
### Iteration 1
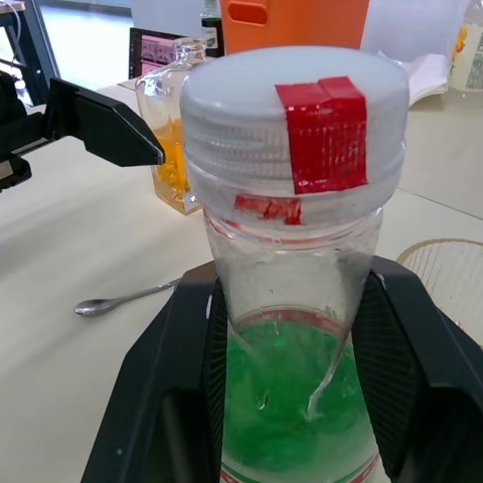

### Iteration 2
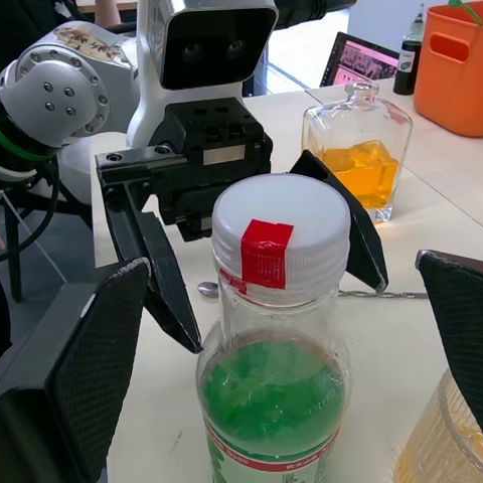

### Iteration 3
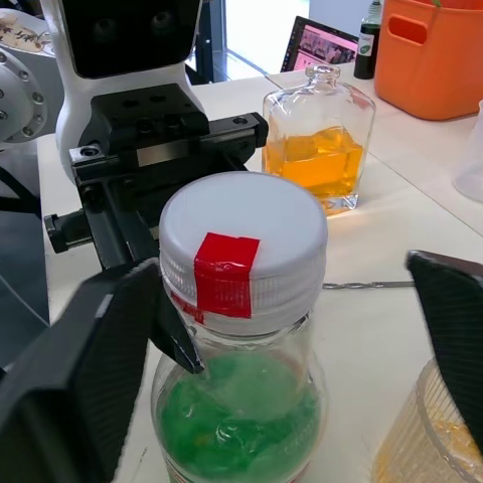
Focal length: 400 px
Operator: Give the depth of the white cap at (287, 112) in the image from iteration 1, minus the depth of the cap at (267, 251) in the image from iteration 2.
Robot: -3.2 cm.
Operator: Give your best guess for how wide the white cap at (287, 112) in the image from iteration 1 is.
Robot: 3.4 cm.
